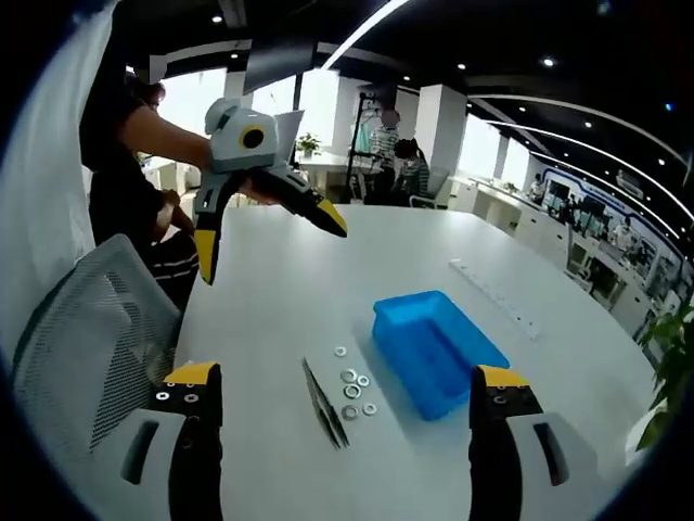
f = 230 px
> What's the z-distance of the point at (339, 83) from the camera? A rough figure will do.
3351 millimetres
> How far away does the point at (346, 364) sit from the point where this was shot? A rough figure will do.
264 millimetres
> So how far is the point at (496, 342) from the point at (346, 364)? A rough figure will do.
256 millimetres
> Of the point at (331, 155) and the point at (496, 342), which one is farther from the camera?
the point at (331, 155)
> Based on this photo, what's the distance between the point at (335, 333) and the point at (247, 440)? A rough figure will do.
185 millimetres
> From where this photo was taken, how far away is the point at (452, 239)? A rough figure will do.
695 millimetres
